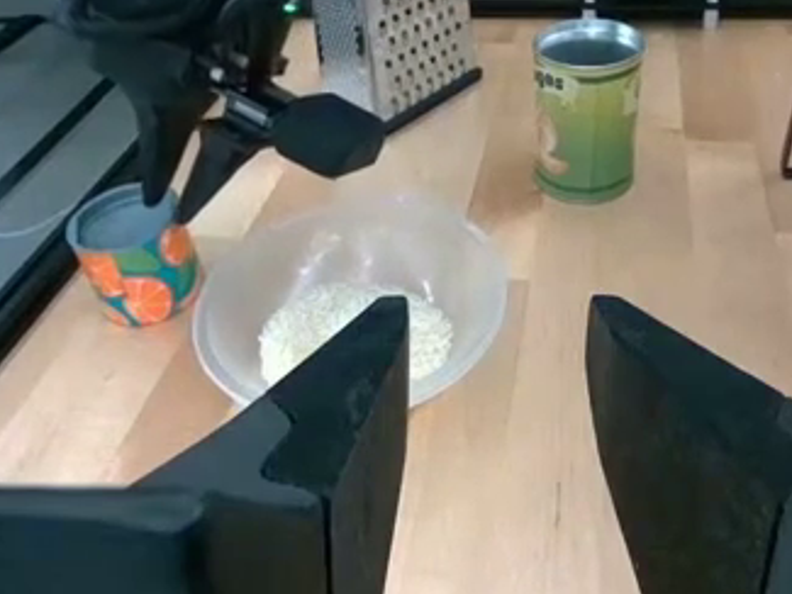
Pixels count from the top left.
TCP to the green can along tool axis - 40 centimetres.
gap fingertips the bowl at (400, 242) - 34 centimetres.
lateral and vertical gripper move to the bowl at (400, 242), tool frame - Left by 2 centimetres, down by 13 centimetres.
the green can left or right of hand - Right.
